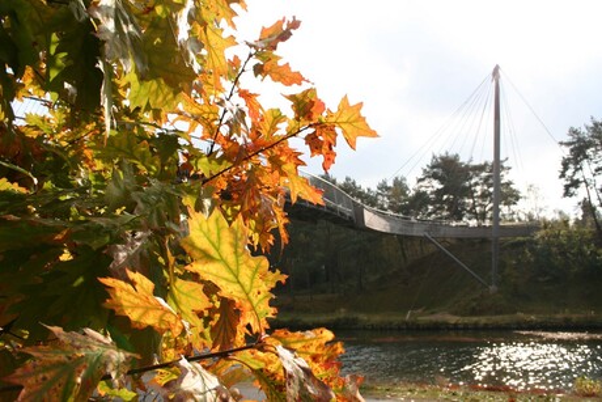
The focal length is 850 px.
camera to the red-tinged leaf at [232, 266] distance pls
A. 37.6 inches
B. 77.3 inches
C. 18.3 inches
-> A.
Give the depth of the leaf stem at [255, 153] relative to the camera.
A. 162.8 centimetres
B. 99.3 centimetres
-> B.
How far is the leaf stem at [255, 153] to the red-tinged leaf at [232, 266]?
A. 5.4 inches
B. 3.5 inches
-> A.
